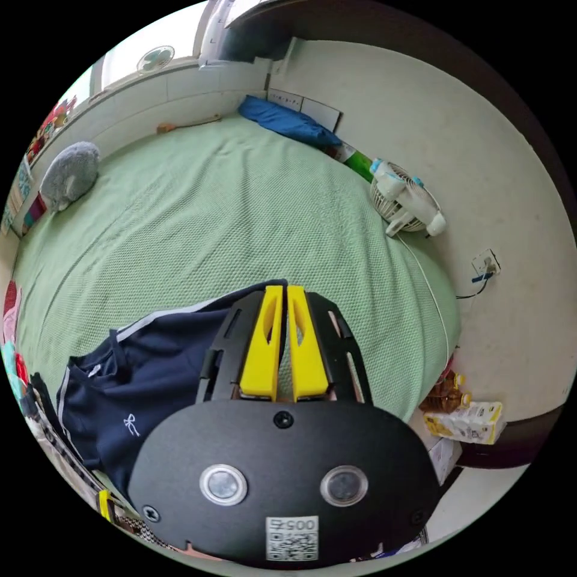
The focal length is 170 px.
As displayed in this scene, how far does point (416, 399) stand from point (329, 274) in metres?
0.385

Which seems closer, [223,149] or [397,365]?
[397,365]

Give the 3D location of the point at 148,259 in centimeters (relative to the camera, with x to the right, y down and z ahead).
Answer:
(-31.2, -7.0, 28.6)

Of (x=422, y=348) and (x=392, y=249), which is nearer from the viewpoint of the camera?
(x=422, y=348)

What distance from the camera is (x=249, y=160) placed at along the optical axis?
473mm

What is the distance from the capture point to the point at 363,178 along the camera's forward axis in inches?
22.95

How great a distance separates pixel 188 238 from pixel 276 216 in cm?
21.4

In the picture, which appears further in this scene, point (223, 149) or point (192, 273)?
point (223, 149)

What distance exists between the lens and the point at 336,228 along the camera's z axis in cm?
41.5

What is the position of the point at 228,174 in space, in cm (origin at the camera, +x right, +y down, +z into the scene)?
(-19.2, -35.9, 42.5)

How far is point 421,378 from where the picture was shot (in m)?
0.309

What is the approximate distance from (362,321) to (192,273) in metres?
0.357

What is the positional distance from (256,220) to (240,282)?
0.165 meters

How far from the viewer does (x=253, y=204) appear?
0.391 m

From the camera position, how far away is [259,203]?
0.395 m

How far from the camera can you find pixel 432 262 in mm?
470

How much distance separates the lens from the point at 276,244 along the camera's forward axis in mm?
359

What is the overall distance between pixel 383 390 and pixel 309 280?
0.287 m

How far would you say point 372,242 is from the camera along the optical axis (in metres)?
0.421

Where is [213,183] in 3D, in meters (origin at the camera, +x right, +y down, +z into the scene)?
(-0.225, -0.315, 0.400)

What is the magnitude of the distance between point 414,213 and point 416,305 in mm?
256
